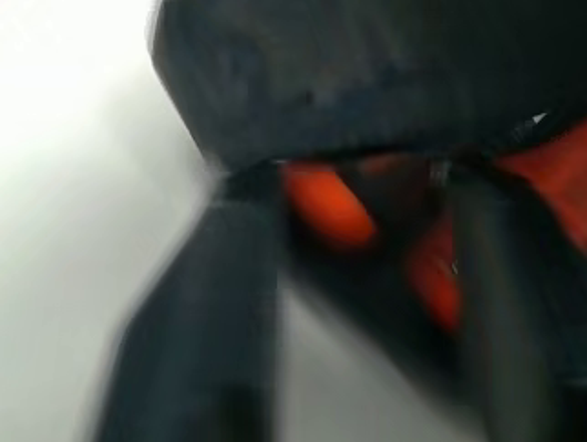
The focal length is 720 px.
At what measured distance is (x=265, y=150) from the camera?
0.333 feet

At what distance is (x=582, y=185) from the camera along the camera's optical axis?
0.126m

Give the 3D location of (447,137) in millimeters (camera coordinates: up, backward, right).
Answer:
(10, -87, 19)

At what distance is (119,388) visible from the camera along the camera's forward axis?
66mm

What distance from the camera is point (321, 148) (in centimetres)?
9.6

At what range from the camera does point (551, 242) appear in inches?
2.89

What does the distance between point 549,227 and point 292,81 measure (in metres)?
0.038

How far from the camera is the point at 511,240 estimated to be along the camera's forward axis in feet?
0.244

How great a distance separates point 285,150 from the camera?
9.9cm

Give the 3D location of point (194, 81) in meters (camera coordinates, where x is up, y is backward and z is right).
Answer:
(0.021, -0.107, -0.015)

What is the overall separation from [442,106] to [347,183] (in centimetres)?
6.3

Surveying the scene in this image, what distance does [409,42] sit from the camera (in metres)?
0.083

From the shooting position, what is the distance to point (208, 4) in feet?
0.327

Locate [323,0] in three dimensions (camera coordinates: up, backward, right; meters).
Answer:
(0.027, -0.087, 0.004)
